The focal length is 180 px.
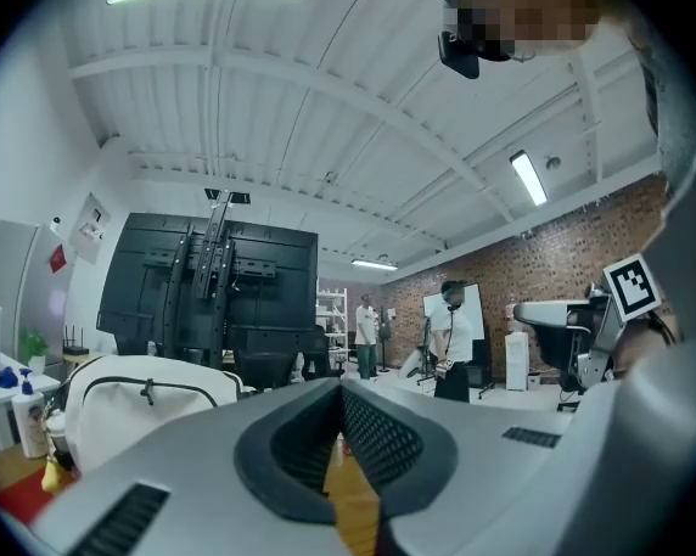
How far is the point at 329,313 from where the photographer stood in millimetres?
3912

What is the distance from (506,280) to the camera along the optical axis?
9.018ft

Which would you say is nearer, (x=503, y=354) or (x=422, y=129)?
(x=422, y=129)

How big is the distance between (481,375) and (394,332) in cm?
260.3

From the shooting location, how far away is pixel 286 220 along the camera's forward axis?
122.46 inches

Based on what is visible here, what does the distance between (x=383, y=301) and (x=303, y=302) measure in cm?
453.6

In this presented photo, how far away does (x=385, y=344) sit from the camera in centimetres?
513.0

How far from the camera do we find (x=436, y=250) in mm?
4277

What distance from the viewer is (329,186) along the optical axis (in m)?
2.394

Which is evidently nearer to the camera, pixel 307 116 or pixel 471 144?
pixel 307 116

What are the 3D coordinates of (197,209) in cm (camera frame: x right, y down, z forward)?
(-248.4, -117.1, 243.4)

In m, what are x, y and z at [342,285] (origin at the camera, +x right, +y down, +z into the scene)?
(-0.148, 0.198, 4.974)

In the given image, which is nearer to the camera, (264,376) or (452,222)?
(264,376)

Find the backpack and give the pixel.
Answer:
[134, 403]

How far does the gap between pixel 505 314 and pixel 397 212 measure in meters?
2.641

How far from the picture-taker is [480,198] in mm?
2540

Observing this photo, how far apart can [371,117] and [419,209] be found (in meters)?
1.800

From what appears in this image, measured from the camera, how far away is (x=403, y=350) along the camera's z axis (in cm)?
457.1
